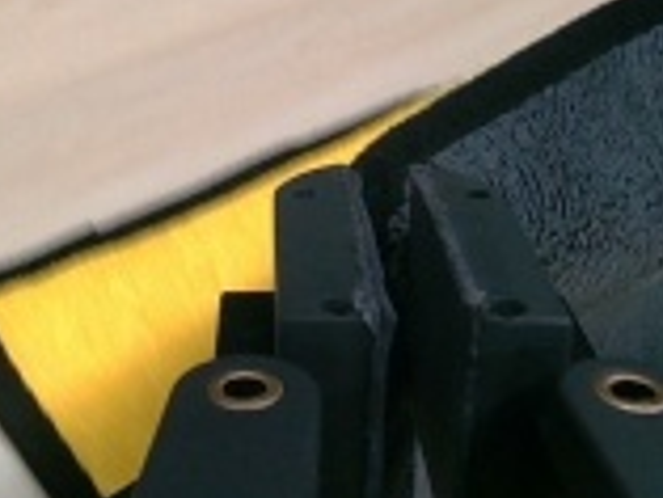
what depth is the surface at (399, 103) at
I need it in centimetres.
33.7 cm, roughly.
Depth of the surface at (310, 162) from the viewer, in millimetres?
It's 306 mm away.
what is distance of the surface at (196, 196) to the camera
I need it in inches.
About 11.4 in.
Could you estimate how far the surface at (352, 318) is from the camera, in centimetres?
8.3 cm, roughly.
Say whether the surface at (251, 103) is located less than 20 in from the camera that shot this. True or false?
True
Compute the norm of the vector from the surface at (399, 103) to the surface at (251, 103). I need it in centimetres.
About 5.6 cm.
